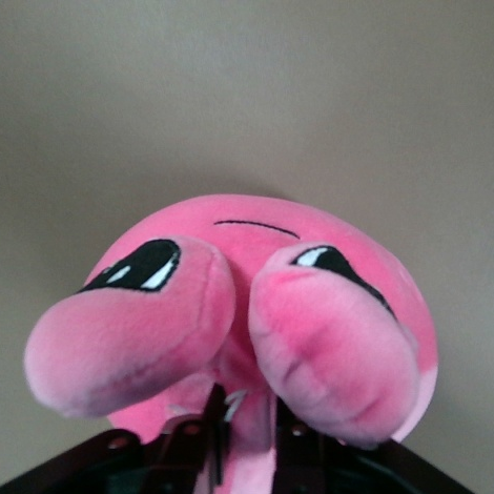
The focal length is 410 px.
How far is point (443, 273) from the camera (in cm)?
27.6
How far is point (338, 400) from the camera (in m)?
0.11
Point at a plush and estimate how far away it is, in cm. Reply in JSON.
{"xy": [263, 316], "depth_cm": 12.7}
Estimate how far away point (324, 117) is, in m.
0.26
